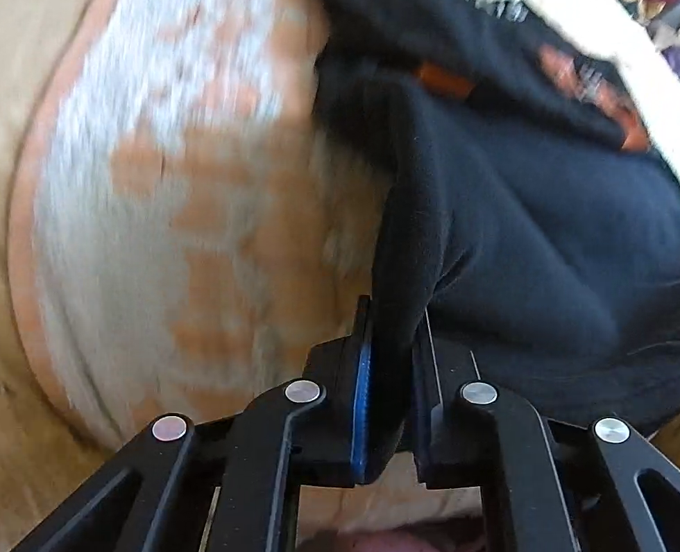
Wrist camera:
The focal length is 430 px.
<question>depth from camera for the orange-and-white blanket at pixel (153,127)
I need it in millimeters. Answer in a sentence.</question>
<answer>From where the picture was taken, the orange-and-white blanket at pixel (153,127) is about 179 mm away.</answer>
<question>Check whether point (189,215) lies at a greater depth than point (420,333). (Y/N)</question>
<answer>Y</answer>
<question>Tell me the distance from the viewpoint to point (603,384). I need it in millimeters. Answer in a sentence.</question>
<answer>The estimated depth of point (603,384) from the camera is 188 mm.</answer>
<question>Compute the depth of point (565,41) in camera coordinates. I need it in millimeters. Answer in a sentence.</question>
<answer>Point (565,41) lies at roughly 386 mm from the camera.</answer>
